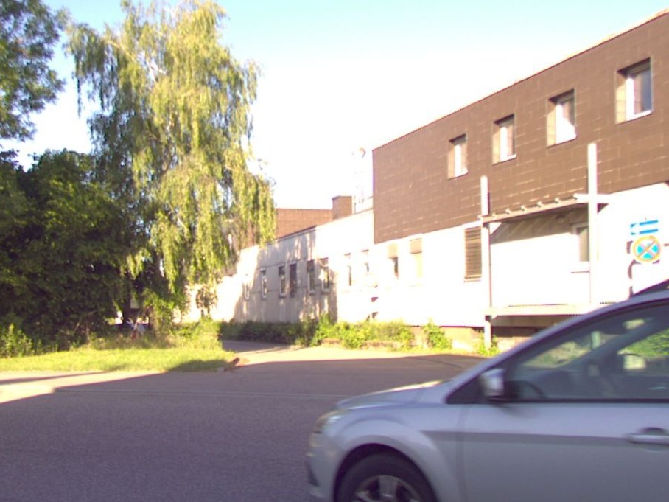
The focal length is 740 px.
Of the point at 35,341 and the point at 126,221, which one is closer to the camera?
the point at 35,341

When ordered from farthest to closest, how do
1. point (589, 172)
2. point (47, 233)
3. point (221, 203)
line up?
point (221, 203)
point (47, 233)
point (589, 172)

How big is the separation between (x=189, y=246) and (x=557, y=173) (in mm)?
13396

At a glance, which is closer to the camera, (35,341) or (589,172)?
(589,172)

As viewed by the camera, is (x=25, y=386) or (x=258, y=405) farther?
(x=25, y=386)

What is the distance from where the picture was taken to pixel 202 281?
27906 millimetres

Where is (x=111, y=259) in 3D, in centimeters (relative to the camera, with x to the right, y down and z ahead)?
(-717, 21, 2302)

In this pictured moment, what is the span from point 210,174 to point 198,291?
5.17 metres

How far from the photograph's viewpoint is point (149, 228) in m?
24.6

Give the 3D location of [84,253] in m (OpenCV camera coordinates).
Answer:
(-7.73, 0.06, 21.96)

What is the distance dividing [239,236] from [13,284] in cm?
794

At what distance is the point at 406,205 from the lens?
2757 centimetres

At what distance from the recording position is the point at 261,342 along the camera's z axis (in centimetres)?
3953

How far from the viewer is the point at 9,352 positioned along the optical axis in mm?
20251

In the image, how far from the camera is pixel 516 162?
2208 cm

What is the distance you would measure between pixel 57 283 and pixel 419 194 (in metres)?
12.8

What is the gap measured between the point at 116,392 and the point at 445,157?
16279mm

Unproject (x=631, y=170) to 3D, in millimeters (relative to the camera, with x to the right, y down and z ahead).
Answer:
(6733, -1744, 18554)

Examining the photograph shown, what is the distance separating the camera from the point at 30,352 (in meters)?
21.3

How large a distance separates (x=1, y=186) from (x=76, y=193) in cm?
272

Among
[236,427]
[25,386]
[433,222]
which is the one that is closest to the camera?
[236,427]

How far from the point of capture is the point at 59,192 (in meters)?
21.0

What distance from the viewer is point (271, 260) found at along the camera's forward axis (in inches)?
1617
